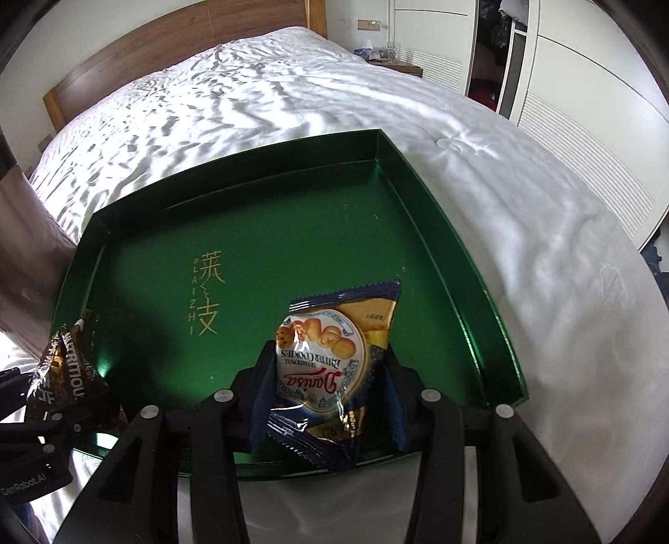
The spot at (508, 142) vs the spot at (307, 418): is the first one farther from the camera?
[A] No
[B] Yes
B
Distance of the spot at (307, 418) relative to the spot at (118, 369)?
[A] 14 centimeters
[B] 9 centimeters
A
Find the distance between the spot at (237, 163) and the camera.
[A] 19 centimeters
[B] 9 centimeters
A
Depth comparison between the spot at (192, 341) and the spot at (266, 72): which is farther?
[A] the spot at (192, 341)
[B] the spot at (266, 72)
B
i need the depth for the spot at (118, 369)
[A] 12 centimeters
[B] 54 centimeters
[C] 26 centimeters
[D] 114 centimeters
A
The spot at (194, 386) is how far from the camera?
[A] 4 centimeters
[B] 12 centimeters
[C] 7 centimeters
B
Next, the distance between the spot at (508, 142) and the spot at (237, 163).
[A] 66 centimeters
[B] 31 centimeters
B
I want to know how far the spot at (192, 341) is from the spot at (266, 72).
[A] 23 centimeters
[B] 42 centimeters
[C] 75 centimeters
C
